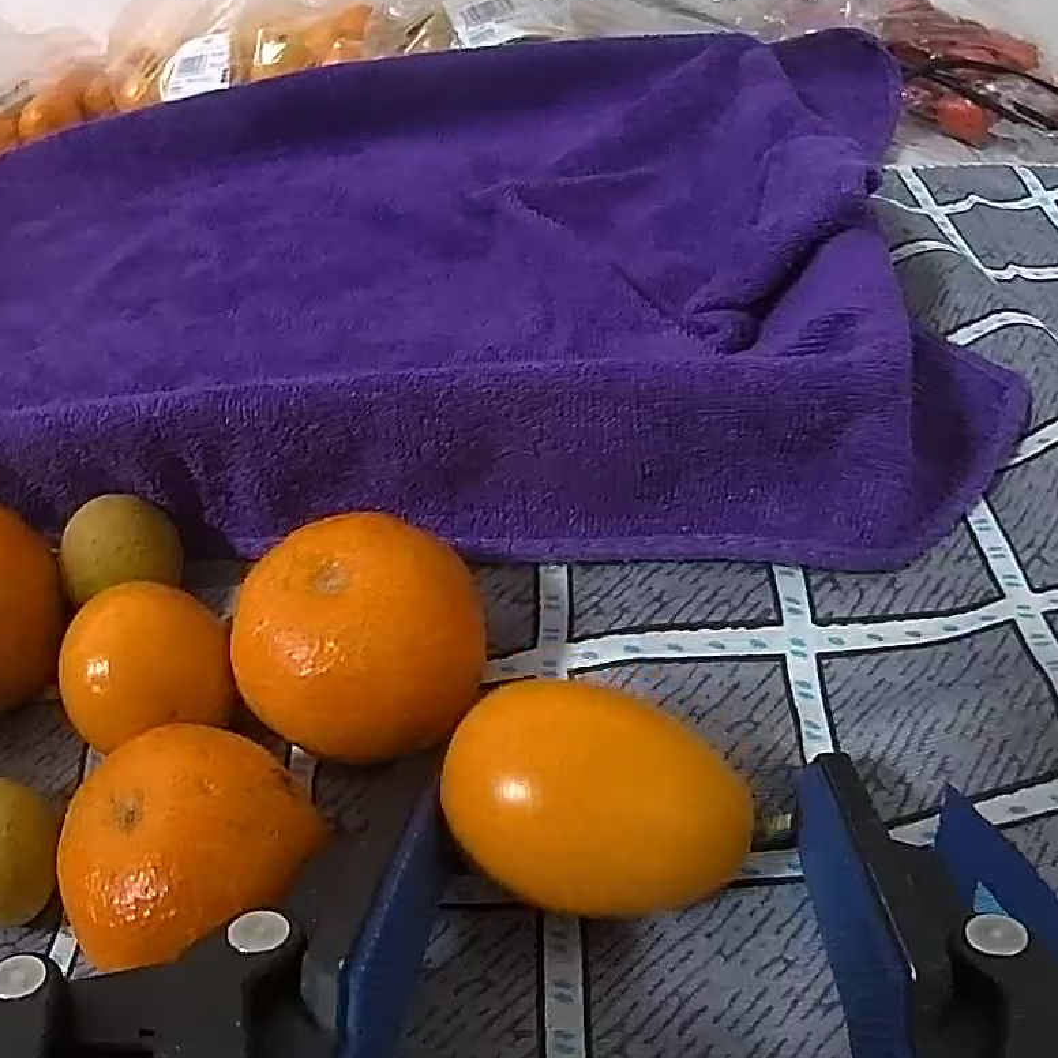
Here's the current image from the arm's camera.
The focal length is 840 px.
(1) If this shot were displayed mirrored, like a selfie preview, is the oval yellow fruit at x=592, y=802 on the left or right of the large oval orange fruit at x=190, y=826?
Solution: left
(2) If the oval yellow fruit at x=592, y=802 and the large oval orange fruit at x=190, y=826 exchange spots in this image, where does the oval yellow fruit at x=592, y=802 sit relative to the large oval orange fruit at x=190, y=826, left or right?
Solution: left
